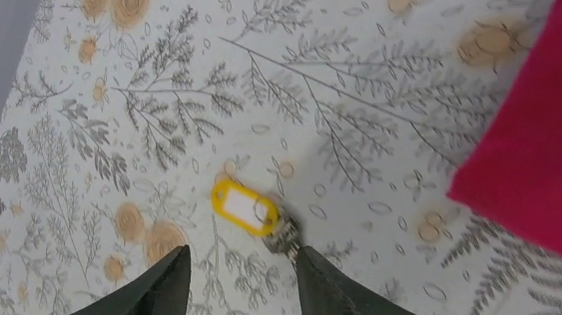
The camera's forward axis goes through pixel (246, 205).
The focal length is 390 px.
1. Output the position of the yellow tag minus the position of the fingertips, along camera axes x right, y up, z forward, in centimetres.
(0.3, 1.6, 7.5)
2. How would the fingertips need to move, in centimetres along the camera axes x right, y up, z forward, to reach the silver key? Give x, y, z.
(2.1, -0.1, 6.4)
